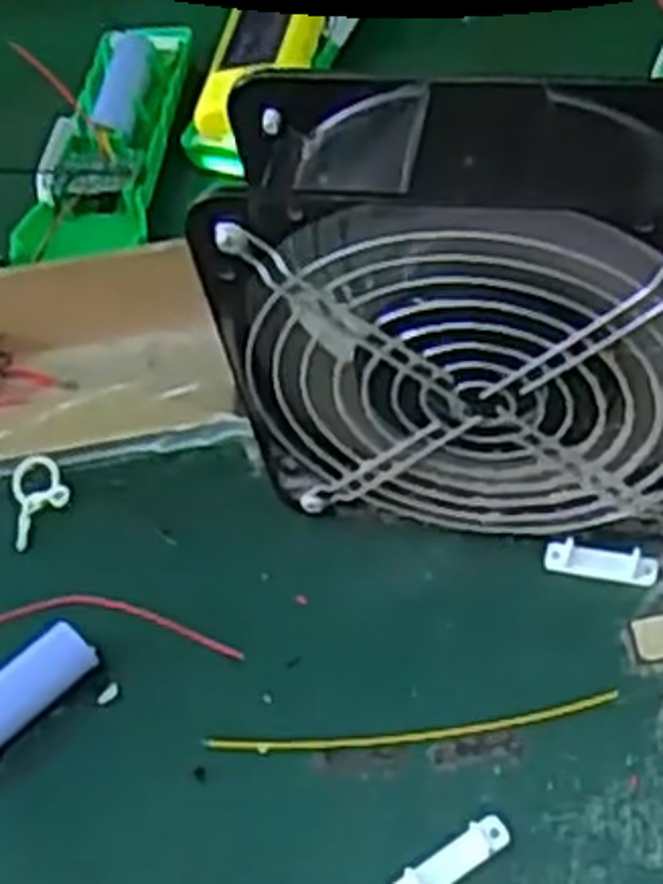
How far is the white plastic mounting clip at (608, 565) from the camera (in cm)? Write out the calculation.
Edges: (544, 553), (659, 570)
True size: about 3.8 cm
Size in the image = sqrt((659 - 544)^2 + (570 - 553)^2) = 116 px
Focal length: about 1290 px
Distance = focal length * true size / size in the image = 1290 * 3.8 / 116 = 42.3 cm
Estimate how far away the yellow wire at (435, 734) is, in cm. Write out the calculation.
Edges: (208, 749), (612, 703)
True size: about 12.5 cm
Size in the image = sqrt((612 - 208)^2 + (749 - 703)^2) = 407 px
Distance = focal length * true size / size in the image = 1290 * 12.5 / 407 = 39.6 cm
